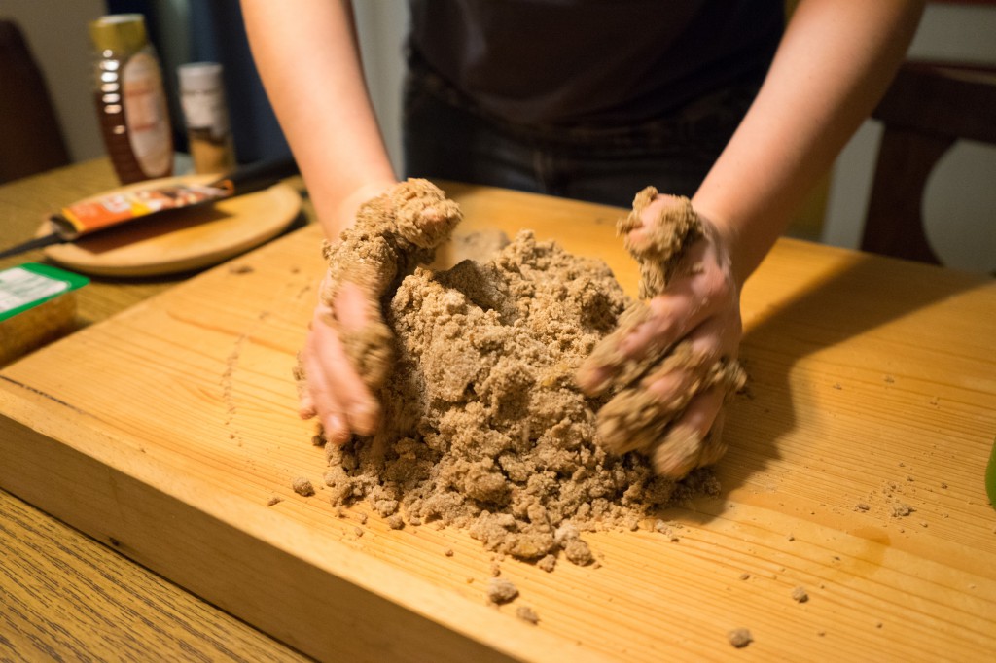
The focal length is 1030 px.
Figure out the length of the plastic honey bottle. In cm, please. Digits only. 19
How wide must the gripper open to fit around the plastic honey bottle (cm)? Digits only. 8
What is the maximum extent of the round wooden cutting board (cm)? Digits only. 26
